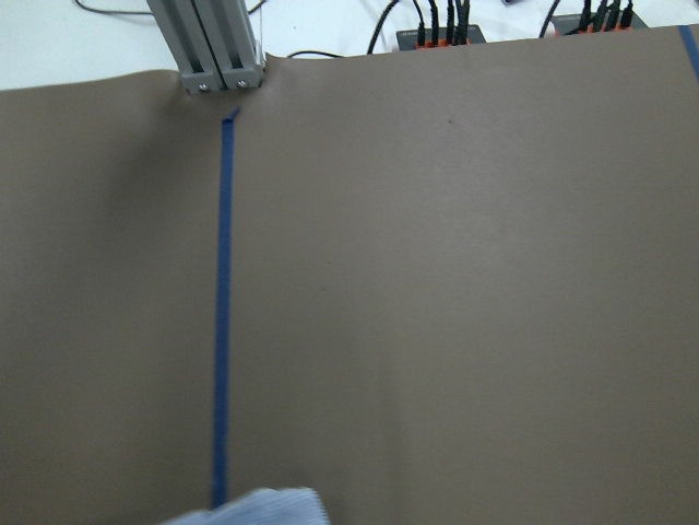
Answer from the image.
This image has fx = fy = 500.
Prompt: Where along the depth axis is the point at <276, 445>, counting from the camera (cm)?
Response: Somewhere near 33.1cm.

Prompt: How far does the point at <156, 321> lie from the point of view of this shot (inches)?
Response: Its depth is about 14.4in.

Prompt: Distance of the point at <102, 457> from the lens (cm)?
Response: Its depth is about 33.3cm.

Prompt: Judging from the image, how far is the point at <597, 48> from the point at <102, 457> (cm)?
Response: About 50.4cm, straight-line.

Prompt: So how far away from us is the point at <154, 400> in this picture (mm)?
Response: 345mm from the camera.

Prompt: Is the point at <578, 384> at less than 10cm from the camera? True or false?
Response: false

